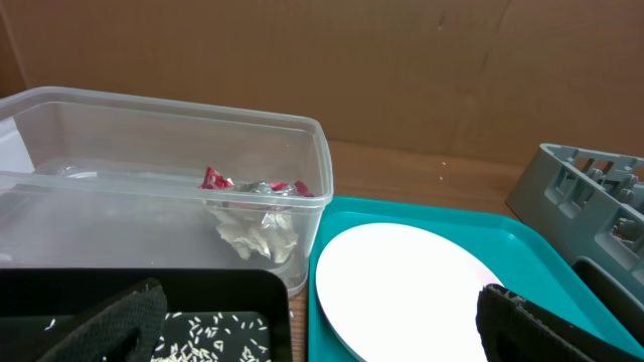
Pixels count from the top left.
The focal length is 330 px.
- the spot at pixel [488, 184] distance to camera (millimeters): 576
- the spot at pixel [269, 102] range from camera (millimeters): 589
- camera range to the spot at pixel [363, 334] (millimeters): 256
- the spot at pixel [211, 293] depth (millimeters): 258
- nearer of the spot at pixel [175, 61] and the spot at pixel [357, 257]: spot at pixel [357, 257]
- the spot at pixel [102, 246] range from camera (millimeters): 273
